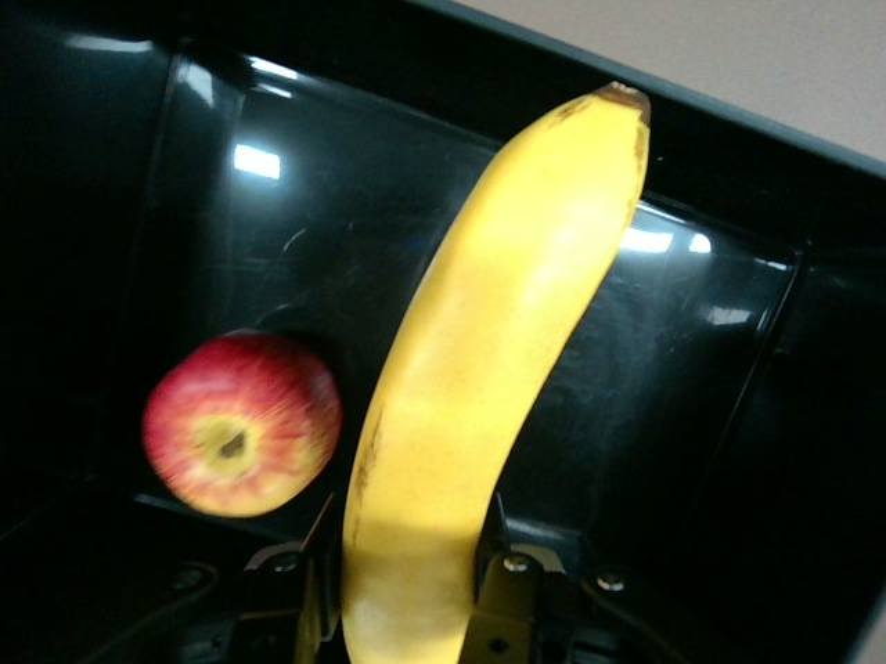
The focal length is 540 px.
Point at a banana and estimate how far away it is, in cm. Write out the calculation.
Position in the image: (497, 360)
Edge pixels: (395, 338), (538, 394)
Size in pixels = √((538 − 395)² + (394 − 338)²) = 154 px
True size ≈ 3.3 cm
Depth = focal length × true size ÷ size in pixels = 540 × 3.3 ÷ 154 = 11.6 cm
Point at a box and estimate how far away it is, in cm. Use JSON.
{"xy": [720, 415], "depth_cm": 26.8}
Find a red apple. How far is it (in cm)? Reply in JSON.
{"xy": [242, 444], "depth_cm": 19.1}
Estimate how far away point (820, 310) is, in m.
0.237
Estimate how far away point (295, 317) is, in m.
0.252
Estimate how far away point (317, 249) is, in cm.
24.6
